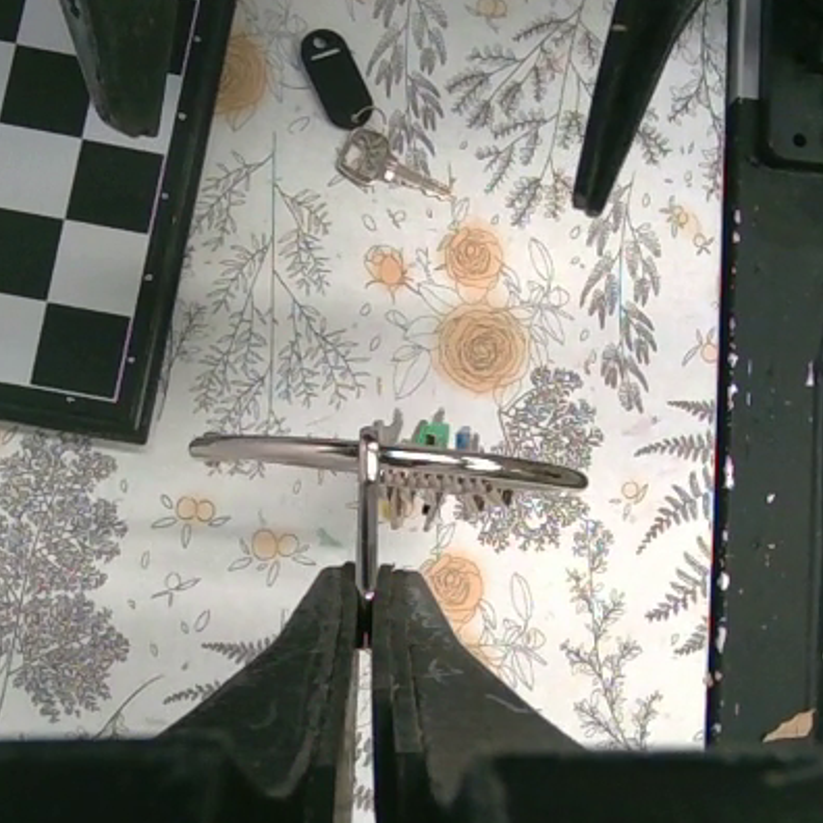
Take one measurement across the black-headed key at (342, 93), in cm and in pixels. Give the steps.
Real size ≈ 5.0 cm
Opposite edges: (314, 32), (358, 128)
Size in pixels = sqrt((358 - 314)^2 + (128 - 32)^2) = 106 px
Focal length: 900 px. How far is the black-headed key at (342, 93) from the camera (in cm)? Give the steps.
Distance = focal length * real size / size in pixels = 900 * 5.0 / 106 = 42.5 cm
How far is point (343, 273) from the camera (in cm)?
39.7
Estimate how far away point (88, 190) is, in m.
0.372
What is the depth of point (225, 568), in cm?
38.2
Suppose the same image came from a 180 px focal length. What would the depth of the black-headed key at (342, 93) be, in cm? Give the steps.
Distance = focal length * real size / size in pixels = 180 * 5.0 / 106 = 8.5 cm
